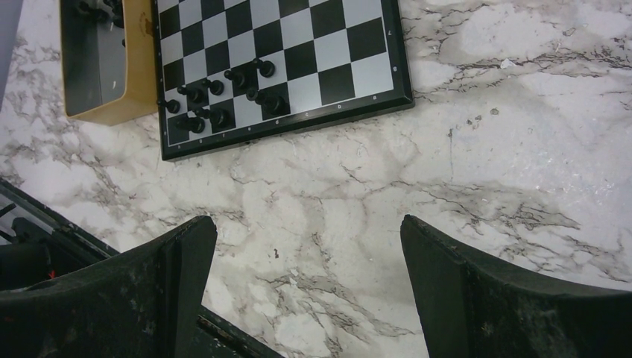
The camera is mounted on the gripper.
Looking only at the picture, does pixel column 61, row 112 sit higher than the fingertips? Yes.
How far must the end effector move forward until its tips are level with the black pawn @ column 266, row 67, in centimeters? 20.2 centimeters.
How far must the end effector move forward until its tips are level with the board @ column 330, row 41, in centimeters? 20.0 centimeters.
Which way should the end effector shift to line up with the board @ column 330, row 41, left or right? Right.
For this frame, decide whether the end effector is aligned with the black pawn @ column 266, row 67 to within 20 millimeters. No.
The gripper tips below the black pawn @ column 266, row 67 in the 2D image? Yes.
